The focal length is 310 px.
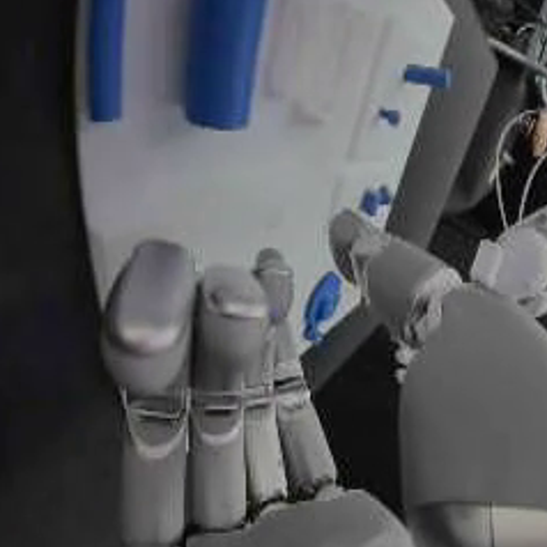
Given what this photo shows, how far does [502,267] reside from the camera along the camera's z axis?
1.040ft

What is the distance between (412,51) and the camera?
0.858ft

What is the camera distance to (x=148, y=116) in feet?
0.46

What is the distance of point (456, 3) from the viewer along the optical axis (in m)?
0.28

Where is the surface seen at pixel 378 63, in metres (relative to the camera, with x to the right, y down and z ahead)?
(0.081, -0.146, 0.232)

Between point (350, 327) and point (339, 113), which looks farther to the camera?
point (350, 327)

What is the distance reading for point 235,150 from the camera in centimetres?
18.4

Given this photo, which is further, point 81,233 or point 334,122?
point 334,122

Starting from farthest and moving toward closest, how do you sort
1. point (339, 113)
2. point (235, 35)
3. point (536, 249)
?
1. point (536, 249)
2. point (339, 113)
3. point (235, 35)

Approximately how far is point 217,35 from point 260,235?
0.13 metres

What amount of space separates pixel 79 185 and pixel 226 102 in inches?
2.89

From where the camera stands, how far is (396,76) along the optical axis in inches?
10.35

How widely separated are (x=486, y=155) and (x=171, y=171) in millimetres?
1537

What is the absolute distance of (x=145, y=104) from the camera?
0.14 meters

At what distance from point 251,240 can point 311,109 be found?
0.09 metres

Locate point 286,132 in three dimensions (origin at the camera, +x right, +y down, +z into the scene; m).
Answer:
(0.007, -0.078, 0.207)

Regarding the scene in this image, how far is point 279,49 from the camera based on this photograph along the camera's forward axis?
0.17 meters

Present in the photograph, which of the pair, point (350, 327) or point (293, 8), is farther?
point (350, 327)

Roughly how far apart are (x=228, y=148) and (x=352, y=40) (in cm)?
11.7

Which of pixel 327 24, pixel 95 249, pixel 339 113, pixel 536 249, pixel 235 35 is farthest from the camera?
pixel 536 249

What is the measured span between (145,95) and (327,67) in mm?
128

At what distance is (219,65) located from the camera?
122 millimetres

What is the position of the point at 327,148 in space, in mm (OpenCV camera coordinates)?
(42, -84, 249)
